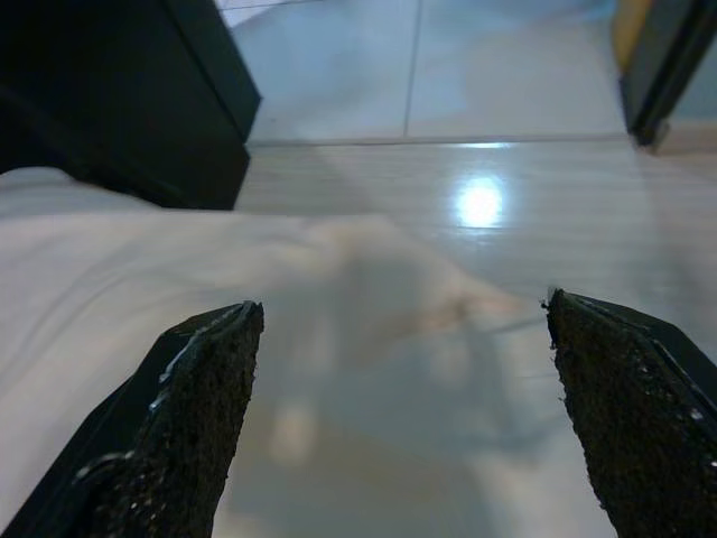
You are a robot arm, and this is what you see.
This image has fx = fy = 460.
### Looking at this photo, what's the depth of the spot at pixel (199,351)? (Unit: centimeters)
Approximately 7.6 centimeters.

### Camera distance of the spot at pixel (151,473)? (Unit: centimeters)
Approximately 6.2 centimeters.

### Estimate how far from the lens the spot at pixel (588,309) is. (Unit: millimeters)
Approximately 92 millimeters.

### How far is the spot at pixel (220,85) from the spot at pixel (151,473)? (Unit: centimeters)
Approximately 93.5 centimeters.

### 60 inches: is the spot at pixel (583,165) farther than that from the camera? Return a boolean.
False

